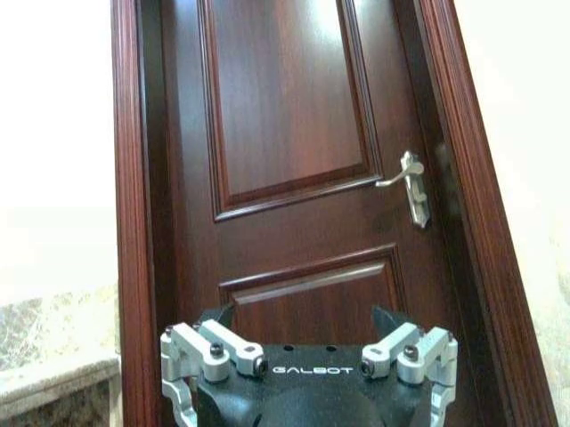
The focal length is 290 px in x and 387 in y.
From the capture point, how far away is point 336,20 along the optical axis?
808 mm

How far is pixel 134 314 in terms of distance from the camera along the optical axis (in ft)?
2.035

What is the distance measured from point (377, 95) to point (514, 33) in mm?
299

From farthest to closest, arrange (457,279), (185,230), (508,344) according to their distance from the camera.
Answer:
(185,230) → (457,279) → (508,344)

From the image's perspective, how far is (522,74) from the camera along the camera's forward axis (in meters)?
0.619

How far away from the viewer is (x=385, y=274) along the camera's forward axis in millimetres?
679

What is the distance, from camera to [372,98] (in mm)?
754

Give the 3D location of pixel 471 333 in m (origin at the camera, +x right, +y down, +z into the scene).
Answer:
(0.384, 0.185, 0.602)

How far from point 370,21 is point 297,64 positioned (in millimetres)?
218

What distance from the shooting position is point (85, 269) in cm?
65.2

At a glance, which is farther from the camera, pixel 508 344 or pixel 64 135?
pixel 64 135

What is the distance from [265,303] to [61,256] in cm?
47.9

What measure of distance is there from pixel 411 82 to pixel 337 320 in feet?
1.610

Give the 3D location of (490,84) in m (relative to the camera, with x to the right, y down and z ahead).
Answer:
(0.438, -0.212, 0.623)

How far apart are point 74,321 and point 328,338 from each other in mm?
558

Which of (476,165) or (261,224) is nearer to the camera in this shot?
(476,165)

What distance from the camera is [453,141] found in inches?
24.18

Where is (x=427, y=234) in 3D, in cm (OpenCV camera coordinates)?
(32.9, 3.3, 68.0)

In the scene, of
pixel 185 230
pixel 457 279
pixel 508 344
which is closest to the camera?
pixel 508 344

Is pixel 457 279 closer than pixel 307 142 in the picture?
Yes

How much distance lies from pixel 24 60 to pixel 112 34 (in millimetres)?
265

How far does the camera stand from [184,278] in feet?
2.393

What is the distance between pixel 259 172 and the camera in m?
0.756
